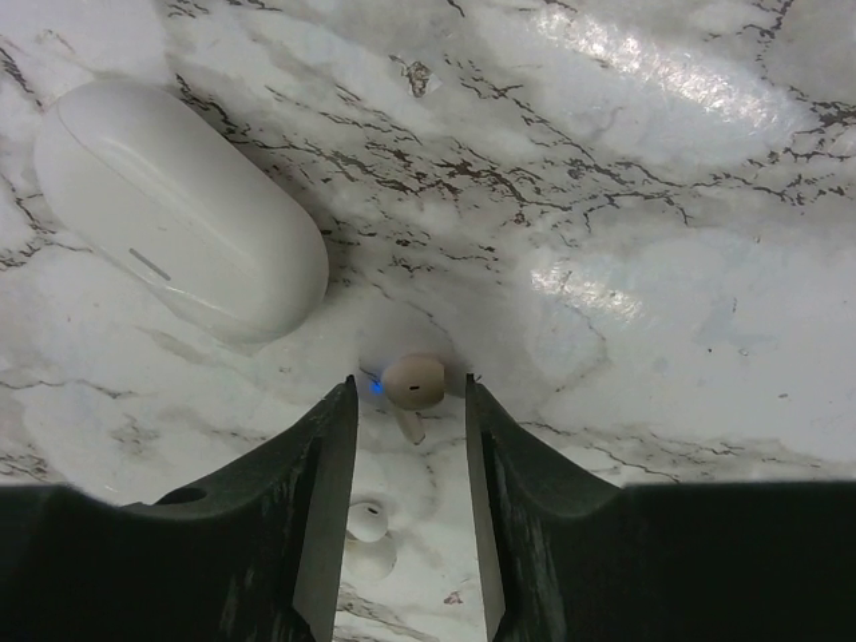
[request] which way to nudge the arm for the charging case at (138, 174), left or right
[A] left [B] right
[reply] A
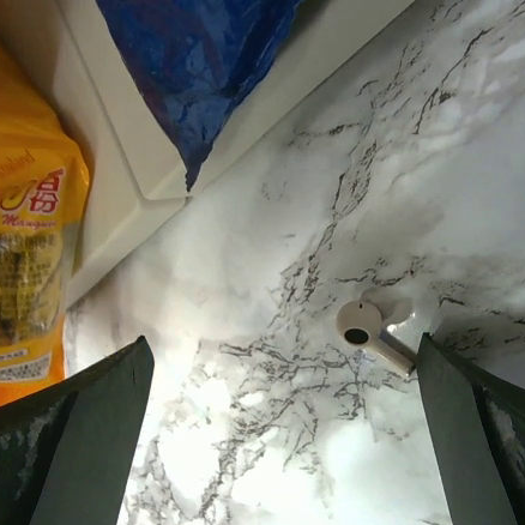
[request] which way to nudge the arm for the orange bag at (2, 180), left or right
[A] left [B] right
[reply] A
